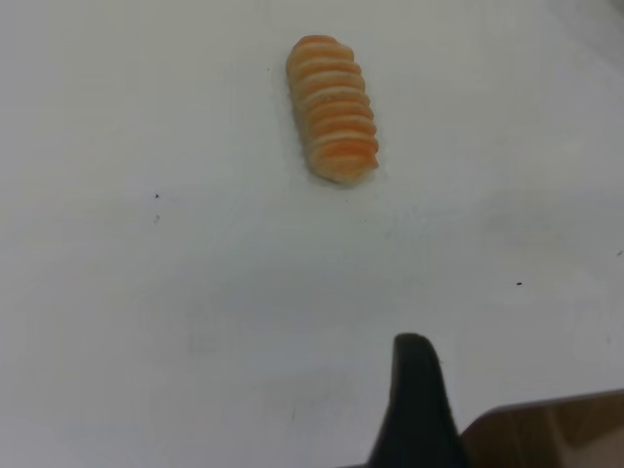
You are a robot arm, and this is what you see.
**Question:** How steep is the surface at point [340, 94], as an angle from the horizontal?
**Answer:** 8°

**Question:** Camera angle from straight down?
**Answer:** 28°

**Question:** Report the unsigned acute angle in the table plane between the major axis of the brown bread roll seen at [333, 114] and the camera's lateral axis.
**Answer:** 78°

